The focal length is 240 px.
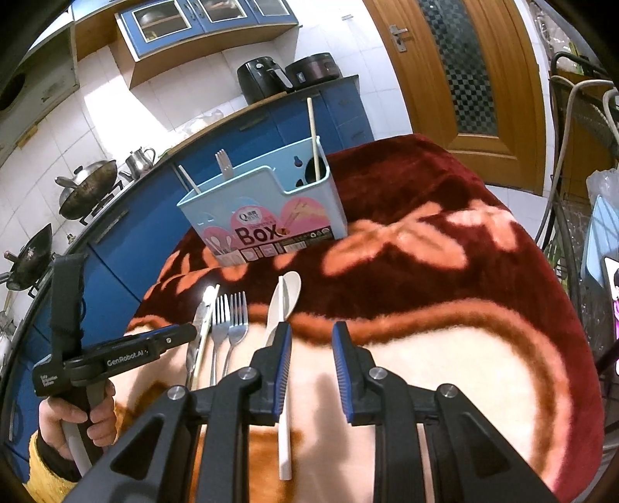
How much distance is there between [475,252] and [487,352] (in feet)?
0.310

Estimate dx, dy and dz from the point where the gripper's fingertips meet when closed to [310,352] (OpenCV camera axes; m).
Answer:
(-0.001, 0.027, 0.043)

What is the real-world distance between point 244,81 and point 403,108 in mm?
943

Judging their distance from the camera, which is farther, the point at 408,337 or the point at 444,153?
the point at 444,153

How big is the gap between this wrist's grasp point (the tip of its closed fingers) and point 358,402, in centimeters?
6.3

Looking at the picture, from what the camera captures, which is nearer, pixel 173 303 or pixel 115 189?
pixel 173 303

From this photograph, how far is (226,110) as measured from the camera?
113.5 cm

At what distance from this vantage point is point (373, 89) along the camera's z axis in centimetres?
113.6

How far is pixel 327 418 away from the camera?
13.2 cm

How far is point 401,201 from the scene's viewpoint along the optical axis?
282 mm

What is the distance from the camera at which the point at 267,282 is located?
0.254 m

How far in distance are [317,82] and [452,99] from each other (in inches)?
30.61

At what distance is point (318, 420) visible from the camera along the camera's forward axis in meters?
0.133

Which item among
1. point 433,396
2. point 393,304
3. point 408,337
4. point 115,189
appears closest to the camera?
point 433,396

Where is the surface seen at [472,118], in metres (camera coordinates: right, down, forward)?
(0.897, -0.834, 0.888)

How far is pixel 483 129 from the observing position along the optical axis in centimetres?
88.8

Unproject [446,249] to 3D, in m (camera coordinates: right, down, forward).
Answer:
(0.122, -0.018, 0.188)

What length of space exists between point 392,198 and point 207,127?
2.391 ft

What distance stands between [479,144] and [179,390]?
1548 millimetres

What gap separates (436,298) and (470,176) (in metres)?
0.210

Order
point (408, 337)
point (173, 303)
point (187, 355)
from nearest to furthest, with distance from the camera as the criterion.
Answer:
point (408, 337) < point (187, 355) < point (173, 303)

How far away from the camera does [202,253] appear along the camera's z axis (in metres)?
0.393

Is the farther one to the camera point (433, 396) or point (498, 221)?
point (498, 221)

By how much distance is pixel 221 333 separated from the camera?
0.736 feet

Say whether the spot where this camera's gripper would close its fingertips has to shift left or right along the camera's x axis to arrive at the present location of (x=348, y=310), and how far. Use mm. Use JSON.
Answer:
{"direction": "right", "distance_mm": 30}

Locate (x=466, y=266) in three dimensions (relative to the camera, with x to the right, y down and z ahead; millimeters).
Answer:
(130, -2, 167)

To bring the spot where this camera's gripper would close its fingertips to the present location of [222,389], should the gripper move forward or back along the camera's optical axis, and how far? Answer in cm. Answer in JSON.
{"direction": "back", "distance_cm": 6.0}
